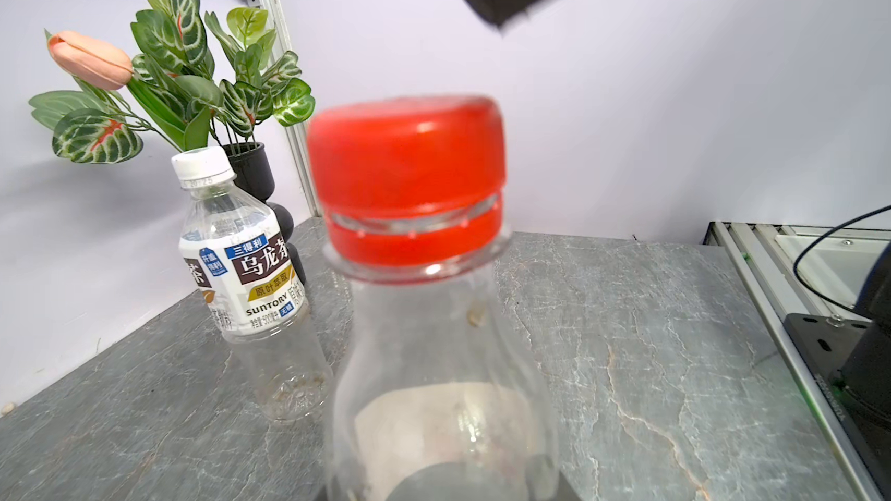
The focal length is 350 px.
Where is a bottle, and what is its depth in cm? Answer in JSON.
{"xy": [233, 248], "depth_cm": 22.4}
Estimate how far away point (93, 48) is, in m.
0.26
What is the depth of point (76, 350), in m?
0.44
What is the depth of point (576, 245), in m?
0.51
